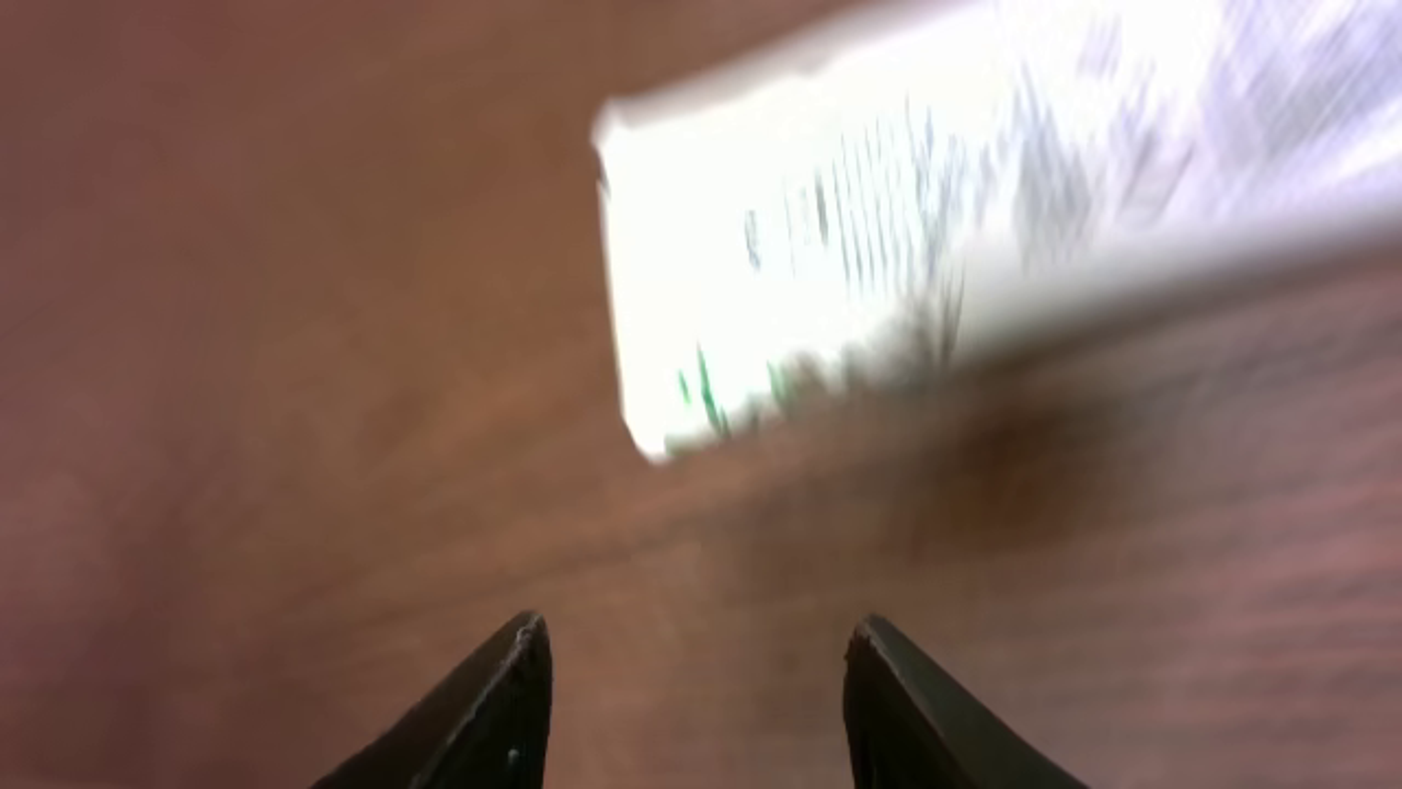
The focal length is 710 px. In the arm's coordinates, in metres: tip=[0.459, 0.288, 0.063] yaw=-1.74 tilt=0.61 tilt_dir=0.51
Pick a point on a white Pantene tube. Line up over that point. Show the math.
White Pantene tube: pixel (956, 174)
Where the gripper would land: (820, 557)
Gap right in the picture ≈ 0.030 m
Gap up in the picture ≈ 0.082 m
Picture right, in the arm's axes = (cos(yaw), sin(yaw)) = (cos(-1.74), sin(-1.74)) = (-0.168, -0.986)
Picture up, in the arm's axes = (-sin(yaw), cos(yaw)) = (0.986, -0.168)
Move = gap right × picture right + gap up × picture up = 0.030 × (-0.168, -0.986) + 0.082 × (0.986, -0.168) = (0.076, -0.043) m
Goal = tip + move = (0.459, 0.288) + (0.076, -0.043) = (0.535, 0.245) m
Distance to move = √(0.076² + (-0.043)²) = 0.087 m
Lined up before the move (within 0.02 m)? 0.087 ≥ 0.02, so no
